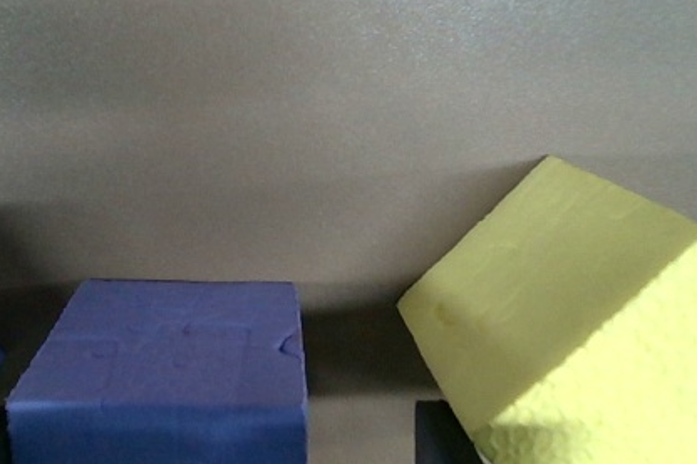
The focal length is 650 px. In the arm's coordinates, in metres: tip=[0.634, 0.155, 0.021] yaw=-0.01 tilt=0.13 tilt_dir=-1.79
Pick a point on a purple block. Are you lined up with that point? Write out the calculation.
Purple block: pixel (161, 434)
Going straight down, the gripper lands at: (226, 412)
Gap right in the picture ~ -0.009 m
Gap up in the picture ~ 0.018 m, after correcting for the viewing angle (in raw pixels, the point is below the landing spot)
Picture right, in the arm's axes = (cos(yaw), sin(yaw)) = (cos(-0.01), sin(-0.01)) = (1.000, -0.010)
Picture up, in the arm's axes = (-sin(yaw), cos(yaw)) = (0.010, 1.000)
Move = gap right * picture right + gap up * picture up = -0.009 * (1.000, -0.010) + 0.018 * (0.010, 1.000) = (-0.009, 0.018) m
Goal = tip + move = (0.634, 0.155) + (-0.009, 0.018) = (0.625, 0.173) m
Distance to move = sqrt((-0.009)**2 + 0.018**2) = 0.02012 m
Lined up (within 0.02 m)? 0.02012 >= 0.02, so no
